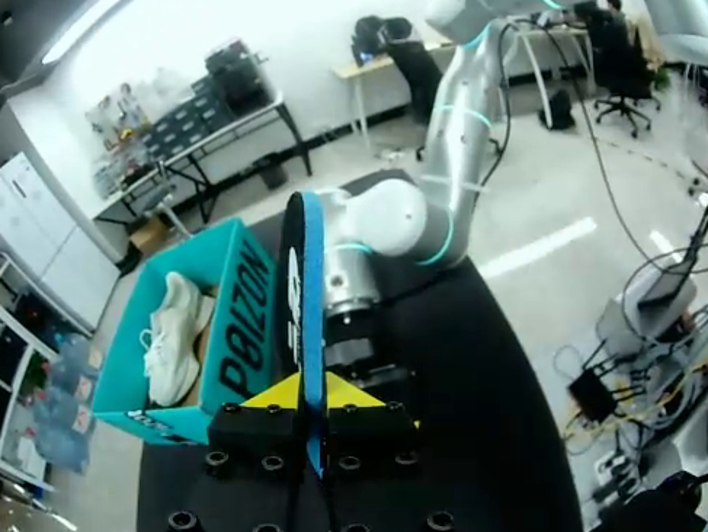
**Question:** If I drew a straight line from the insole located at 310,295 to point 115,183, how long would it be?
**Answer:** A straight line from the insole located at 310,295 to point 115,183 would be 360 centimetres long.

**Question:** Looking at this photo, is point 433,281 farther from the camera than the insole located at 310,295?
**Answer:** yes

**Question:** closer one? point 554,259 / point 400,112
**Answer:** Of point 554,259 and point 400,112, nearest the camera position is point 554,259.

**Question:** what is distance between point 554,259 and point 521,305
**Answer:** The distance of point 554,259 from point 521,305 is about 34 centimetres.

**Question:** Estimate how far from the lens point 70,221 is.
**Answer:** Point 70,221 appears at a camera distance of 204 centimetres.

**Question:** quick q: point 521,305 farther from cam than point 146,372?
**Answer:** yes

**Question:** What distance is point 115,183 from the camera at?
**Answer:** The distance from the camera to point 115,183 is 249 centimetres.

